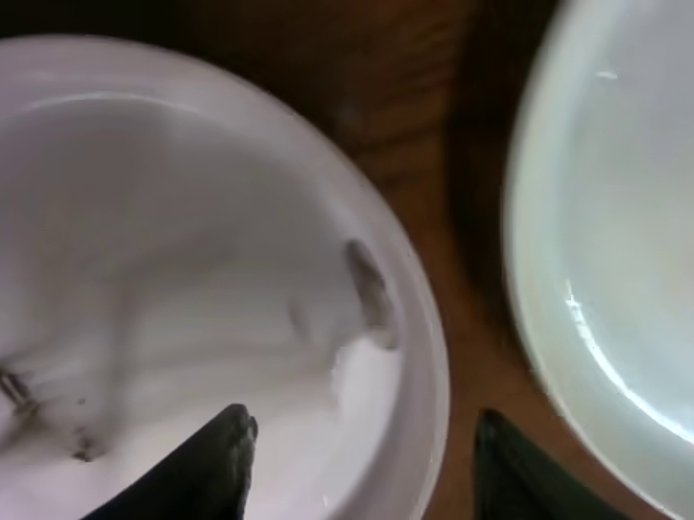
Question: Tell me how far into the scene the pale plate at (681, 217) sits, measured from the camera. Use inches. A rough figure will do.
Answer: Approx. 4 in

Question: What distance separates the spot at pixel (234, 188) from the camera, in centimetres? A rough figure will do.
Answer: Approx. 14 cm

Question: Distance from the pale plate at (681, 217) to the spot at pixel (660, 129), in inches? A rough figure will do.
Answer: Approx. 1 in

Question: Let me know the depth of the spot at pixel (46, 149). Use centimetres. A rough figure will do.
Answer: Approx. 14 cm

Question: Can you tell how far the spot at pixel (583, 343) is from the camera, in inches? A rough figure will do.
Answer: Approx. 5 in

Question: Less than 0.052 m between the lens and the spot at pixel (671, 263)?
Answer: Nope

